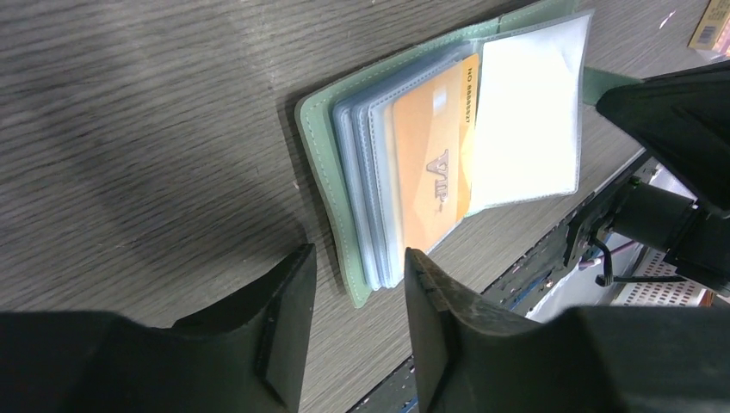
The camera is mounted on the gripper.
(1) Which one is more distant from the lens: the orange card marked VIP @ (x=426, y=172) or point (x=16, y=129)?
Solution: orange card marked VIP @ (x=426, y=172)
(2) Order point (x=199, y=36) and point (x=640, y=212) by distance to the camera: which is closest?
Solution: point (x=199, y=36)
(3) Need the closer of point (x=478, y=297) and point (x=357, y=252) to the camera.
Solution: point (x=478, y=297)
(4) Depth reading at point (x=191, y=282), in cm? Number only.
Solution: 12.5
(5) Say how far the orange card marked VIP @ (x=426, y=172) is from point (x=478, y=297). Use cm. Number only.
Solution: 7.4
